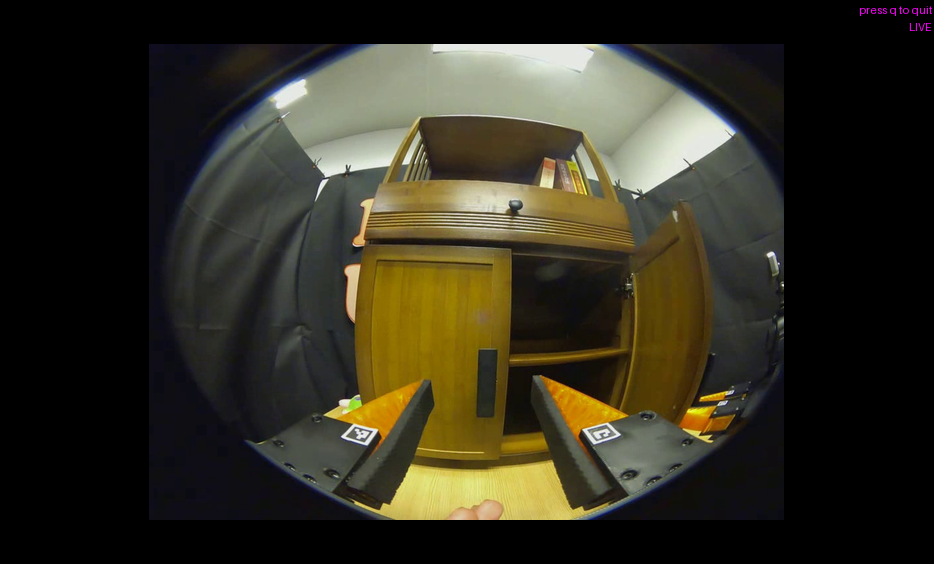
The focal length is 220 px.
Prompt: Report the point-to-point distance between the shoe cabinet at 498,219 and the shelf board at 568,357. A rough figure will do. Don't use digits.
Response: thirty-two centimetres

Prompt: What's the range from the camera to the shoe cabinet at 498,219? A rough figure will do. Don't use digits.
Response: thirty-seven centimetres

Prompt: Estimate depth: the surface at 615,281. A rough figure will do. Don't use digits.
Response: forty centimetres

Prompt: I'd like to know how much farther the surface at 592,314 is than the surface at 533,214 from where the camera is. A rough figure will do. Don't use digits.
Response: thirteen centimetres

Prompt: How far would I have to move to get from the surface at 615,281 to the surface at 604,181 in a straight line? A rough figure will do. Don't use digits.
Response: thirty-one centimetres

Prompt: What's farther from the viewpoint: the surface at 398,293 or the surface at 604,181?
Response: the surface at 604,181

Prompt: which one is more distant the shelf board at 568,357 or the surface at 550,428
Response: the shelf board at 568,357

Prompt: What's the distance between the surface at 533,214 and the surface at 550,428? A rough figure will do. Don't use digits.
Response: thirty-nine centimetres

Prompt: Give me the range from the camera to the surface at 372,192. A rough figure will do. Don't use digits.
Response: ninety-eight centimetres

